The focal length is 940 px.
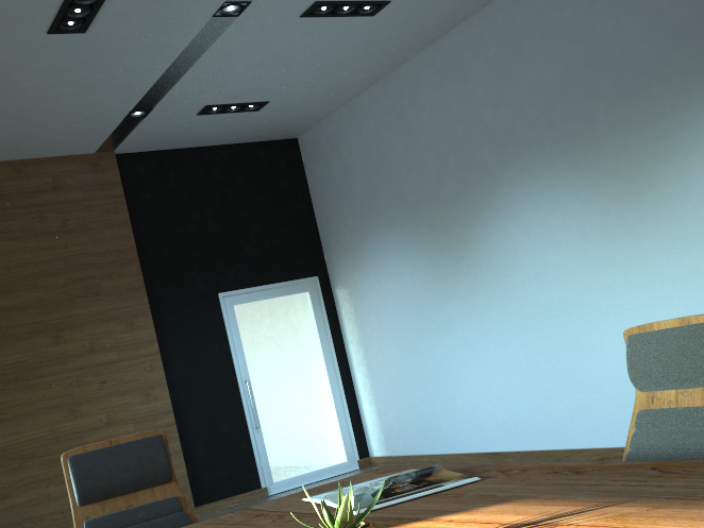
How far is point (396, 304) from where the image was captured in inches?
370

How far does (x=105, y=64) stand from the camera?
704 cm

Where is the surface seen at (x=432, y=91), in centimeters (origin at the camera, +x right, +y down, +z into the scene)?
(70, -150, 847)

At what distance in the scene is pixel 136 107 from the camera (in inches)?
324

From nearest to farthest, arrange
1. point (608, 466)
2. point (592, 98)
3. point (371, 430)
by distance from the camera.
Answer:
1. point (608, 466)
2. point (592, 98)
3. point (371, 430)

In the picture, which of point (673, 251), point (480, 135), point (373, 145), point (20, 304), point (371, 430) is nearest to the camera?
point (673, 251)

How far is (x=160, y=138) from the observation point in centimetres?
932

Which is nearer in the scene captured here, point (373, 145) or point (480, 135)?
point (480, 135)

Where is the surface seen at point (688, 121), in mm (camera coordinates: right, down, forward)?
(2180, -915, 6277)

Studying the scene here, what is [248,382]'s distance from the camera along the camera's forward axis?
9.70m

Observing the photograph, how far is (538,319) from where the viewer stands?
25.3 ft

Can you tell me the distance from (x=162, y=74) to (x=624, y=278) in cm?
388

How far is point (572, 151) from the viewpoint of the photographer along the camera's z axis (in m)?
7.16

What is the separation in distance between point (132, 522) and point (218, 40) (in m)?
4.59

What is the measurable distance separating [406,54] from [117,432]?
4.39m

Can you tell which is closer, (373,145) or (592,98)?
(592,98)

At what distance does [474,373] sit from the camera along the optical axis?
8.49 m

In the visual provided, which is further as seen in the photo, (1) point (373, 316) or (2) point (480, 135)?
(1) point (373, 316)

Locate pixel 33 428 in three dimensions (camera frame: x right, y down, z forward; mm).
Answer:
(-2908, 1500, 8435)

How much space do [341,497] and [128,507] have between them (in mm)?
1615

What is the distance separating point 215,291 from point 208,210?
85 centimetres

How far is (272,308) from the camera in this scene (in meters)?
10.0

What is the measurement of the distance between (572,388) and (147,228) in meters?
4.52
